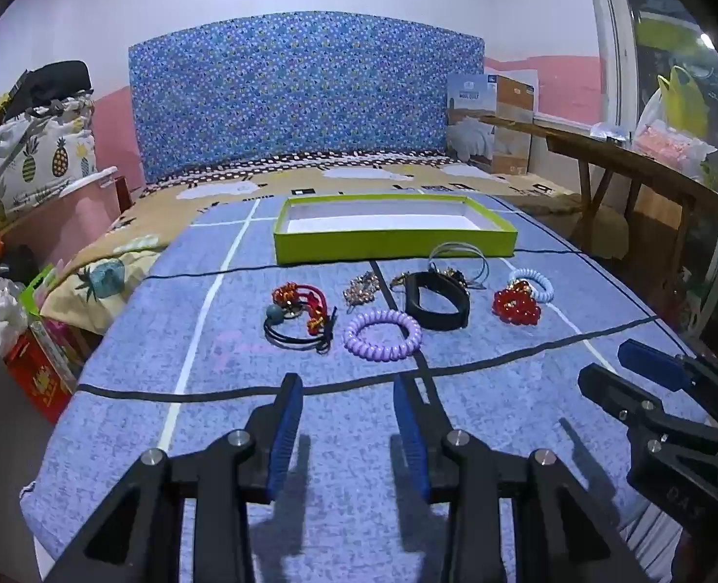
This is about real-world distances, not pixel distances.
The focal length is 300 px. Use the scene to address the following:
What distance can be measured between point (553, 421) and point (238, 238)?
38.7cm

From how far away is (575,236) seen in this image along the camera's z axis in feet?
2.557

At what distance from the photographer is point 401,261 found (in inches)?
12.08

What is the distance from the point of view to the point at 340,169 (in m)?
1.147

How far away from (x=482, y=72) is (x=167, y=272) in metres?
1.943

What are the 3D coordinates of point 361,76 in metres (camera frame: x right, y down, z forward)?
(0.023, -1.105, 1.249)

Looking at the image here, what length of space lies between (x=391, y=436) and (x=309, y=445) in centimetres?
4.2

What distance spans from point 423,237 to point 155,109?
1544 mm

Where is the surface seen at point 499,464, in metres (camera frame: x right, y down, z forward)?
(0.040, 0.048, 0.067)

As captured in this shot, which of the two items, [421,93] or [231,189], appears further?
[421,93]

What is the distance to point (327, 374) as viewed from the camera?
0.177 meters

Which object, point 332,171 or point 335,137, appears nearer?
point 332,171

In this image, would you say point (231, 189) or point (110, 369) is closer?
point (110, 369)

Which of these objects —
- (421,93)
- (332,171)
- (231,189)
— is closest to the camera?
(231,189)

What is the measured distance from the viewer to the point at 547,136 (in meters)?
0.523

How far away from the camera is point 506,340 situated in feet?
0.662

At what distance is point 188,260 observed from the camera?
31.2 centimetres

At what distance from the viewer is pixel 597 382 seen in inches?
4.41

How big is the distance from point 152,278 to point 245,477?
0.956 ft

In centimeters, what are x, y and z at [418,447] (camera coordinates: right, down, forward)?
(1.7, 4.4, 7.6)

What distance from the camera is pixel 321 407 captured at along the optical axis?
6.15 inches

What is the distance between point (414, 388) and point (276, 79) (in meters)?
1.555

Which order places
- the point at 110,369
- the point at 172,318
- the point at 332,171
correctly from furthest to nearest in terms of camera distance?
the point at 332,171 → the point at 172,318 → the point at 110,369
